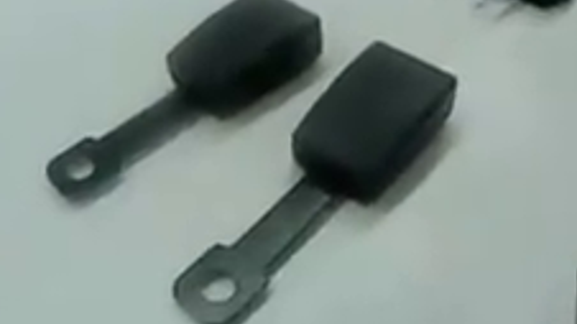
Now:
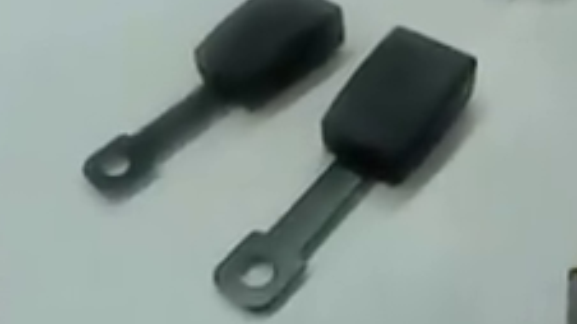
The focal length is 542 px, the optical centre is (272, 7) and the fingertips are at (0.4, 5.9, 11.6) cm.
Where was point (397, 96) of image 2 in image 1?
[372, 112]
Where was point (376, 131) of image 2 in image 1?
[348, 147]
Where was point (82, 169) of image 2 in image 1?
[46, 171]
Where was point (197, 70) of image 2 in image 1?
[169, 75]
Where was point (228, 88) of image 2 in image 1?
[199, 95]
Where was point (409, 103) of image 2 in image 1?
[384, 120]
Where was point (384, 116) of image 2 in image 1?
[357, 132]
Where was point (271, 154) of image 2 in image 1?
[240, 165]
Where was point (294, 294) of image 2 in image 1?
[256, 311]
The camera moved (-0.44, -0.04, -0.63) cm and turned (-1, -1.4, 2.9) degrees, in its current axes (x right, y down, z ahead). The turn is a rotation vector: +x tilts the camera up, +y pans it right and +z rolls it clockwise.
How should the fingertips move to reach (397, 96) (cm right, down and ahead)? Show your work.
Same point in image 1: (372, 112)
Lens distortion: small
With the camera's turn undone = (372, 112) rotated by (1, 1.4, -2.9) degrees = (390, 97)
Parallax in x = 390 - 397 = -7 px, too small to triangulate
Depth by eye ≈ 23.9 cm
Right of the camera ≈ 5.7 cm
Down from the camera ≈ 4.0 cm
From the fingertips = (right, down, depth) - fingertips = (5.7, 4.0, 23.9) - (0.4, 5.9, 11.6) = (5.3, -1.9, 12.3) cm
Is that point where the fingertips would close? no
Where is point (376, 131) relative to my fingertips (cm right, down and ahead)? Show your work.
Same point in image 1: (348, 147)
Lens distortion: small
With the camera's turn undone = (348, 147) rotated by (1, 1.4, -2.9) degrees = (368, 133)
Parallax in x = 368 - 376 = -8 px, too small to triangulate
Depth by eye ≈ 22.7 cm
Right of the camera ≈ 4.5 cm
Down from the camera ≈ 5.3 cm
From the fingertips = (right, down, depth) - fingertips = (4.5, 5.3, 22.7) - (0.4, 5.9, 11.6) = (4.1, -0.6, 11.1) cm
Is that point where the fingertips would close? no
